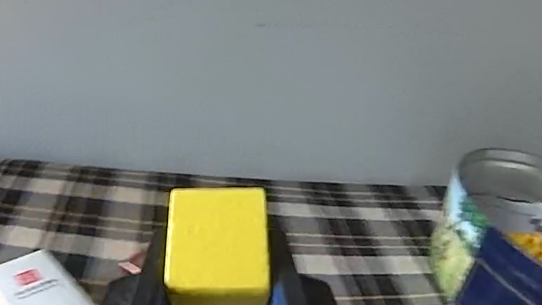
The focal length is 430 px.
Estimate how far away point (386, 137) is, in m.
0.408
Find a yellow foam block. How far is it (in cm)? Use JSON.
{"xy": [217, 254], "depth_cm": 10.0}
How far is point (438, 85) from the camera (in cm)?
39.2
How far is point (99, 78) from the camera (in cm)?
36.9
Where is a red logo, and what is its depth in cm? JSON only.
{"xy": [27, 278], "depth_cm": 20.6}
